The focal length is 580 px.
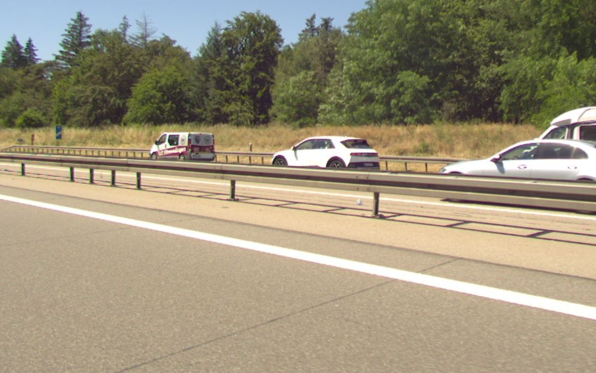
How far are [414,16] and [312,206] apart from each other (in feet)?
109

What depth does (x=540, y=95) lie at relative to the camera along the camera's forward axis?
3700cm

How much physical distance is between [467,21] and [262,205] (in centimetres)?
4023

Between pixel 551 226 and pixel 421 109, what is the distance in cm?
3354

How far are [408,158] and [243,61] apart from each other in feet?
194

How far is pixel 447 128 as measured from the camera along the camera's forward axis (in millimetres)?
34221

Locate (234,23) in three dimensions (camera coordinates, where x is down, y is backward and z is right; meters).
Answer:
(-21.16, -77.58, -8.52)

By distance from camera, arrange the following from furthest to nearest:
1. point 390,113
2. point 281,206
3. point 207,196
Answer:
point 390,113
point 207,196
point 281,206

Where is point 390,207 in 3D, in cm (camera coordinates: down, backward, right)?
(42, -1192, 191)

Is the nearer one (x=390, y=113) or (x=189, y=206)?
(x=189, y=206)

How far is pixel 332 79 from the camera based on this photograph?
192ft

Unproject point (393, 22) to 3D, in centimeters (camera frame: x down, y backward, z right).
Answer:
(-1172, -4173, 706)

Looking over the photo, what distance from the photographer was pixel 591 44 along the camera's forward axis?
1442 inches

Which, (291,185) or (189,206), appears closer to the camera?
(291,185)

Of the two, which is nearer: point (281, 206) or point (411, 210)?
point (411, 210)

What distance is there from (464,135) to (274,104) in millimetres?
40654

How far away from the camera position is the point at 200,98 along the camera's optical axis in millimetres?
76517

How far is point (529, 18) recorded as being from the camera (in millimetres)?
42899

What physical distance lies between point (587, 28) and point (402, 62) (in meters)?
13.3

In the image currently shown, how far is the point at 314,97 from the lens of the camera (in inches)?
2649

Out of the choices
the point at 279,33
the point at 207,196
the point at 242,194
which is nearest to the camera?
the point at 207,196

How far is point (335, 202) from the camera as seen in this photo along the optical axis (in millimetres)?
13186

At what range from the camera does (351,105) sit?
1999 inches
